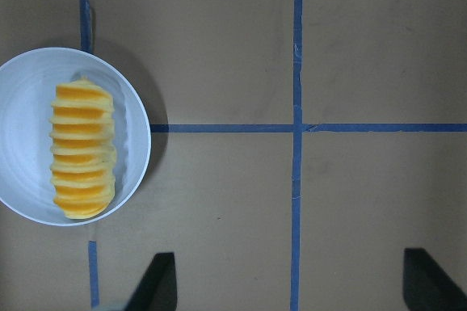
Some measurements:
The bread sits 15.7 in from the camera.
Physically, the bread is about 6.2 in in length.
